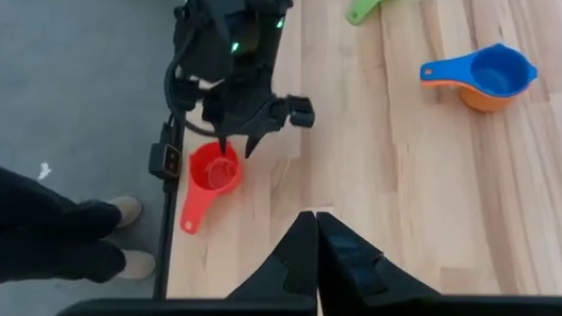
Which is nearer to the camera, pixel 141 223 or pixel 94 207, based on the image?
pixel 94 207

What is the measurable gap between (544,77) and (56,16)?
2.284m

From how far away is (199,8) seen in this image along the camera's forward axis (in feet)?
1.019

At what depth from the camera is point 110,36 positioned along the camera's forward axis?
183.3 cm

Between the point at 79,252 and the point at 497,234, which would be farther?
the point at 79,252

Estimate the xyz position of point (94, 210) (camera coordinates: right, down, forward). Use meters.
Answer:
(-0.630, 0.179, 1.170)

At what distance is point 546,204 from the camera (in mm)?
460

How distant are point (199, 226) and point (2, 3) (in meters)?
2.365

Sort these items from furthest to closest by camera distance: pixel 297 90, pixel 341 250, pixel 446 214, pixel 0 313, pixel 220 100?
pixel 0 313 → pixel 297 90 → pixel 446 214 → pixel 220 100 → pixel 341 250

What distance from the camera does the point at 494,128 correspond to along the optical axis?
505mm

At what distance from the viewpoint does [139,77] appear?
1.714 m

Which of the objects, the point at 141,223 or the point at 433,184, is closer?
the point at 433,184

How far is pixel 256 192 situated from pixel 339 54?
27.0cm

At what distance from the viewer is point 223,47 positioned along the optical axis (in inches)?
12.60

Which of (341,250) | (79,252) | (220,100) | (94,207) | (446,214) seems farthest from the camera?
(94,207)

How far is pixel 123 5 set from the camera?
1.893m

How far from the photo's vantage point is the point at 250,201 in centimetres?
52.4

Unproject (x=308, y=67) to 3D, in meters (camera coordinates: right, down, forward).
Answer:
(0.046, -0.152, 0.587)

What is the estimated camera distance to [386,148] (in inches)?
20.44

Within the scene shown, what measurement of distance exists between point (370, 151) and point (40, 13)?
223.8 cm

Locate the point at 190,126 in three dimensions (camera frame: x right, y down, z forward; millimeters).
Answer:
(-120, -42, 462)

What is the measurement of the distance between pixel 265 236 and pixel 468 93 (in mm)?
358

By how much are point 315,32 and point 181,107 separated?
0.307m
